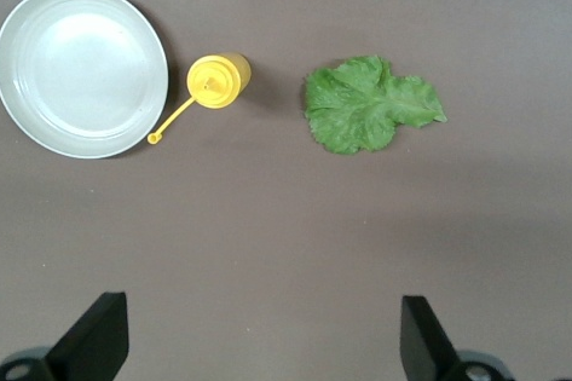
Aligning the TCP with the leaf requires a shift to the right.
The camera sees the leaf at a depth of 553 millimetres.
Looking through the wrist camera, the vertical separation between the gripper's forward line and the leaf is 53 millimetres up.
